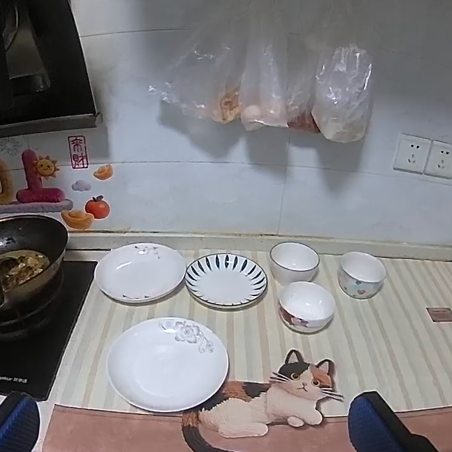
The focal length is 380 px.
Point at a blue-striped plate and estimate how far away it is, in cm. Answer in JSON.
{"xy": [226, 280], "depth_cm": 84.2}
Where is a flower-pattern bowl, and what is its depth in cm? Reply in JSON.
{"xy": [306, 304], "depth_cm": 73.0}
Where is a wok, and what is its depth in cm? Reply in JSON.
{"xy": [1, 266], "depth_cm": 74.5}
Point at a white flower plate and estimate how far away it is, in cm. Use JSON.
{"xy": [167, 364], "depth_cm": 65.5}
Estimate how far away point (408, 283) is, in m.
0.823
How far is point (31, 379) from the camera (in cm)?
61.8
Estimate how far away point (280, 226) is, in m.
0.895
